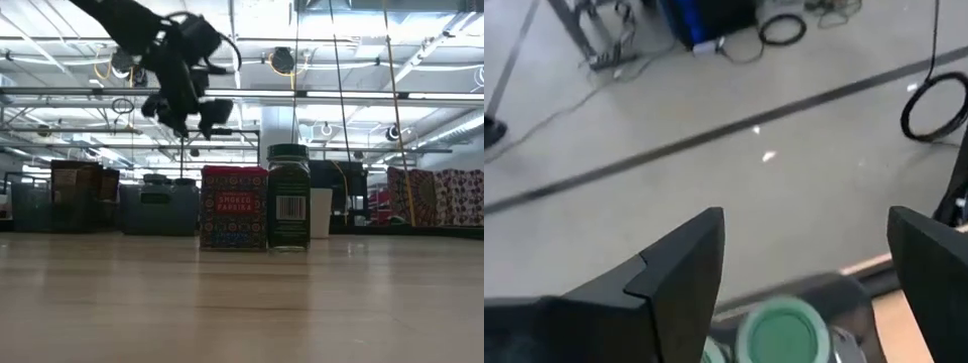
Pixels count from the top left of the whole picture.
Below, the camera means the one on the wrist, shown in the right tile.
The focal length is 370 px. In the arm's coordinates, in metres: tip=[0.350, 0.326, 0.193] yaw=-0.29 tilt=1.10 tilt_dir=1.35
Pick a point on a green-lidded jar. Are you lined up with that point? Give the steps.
Green-lidded jar: pixel (783, 335)
Spot straight below the gripper: (815, 327)
Error right in the image ≈ -0.016 m
Error up in the image ≈ -0.003 m
Image right, in the arm's axes = (cos(yaw), sin(yaw)) = (cos(-0.29), sin(-0.29)) = (0.958, -0.286)
Image up, in the arm's axes = (-sin(yaw), cos(yaw)) = (0.286, 0.958)
Move = error right · image right + error up · image up = -0.016 · (0.958, -0.286) + (-0.003) · (0.286, 0.958) = (-0.016, 0.002) m
New position = tip + move = (0.350, 0.326) + (-0.016, 0.002) = (0.334, 0.328) m
Distance to move = √((-0.016)² + 0.002²) = 0.016 m
Lined up (within 0.02 m)? 0.016 < 0.02, so yes
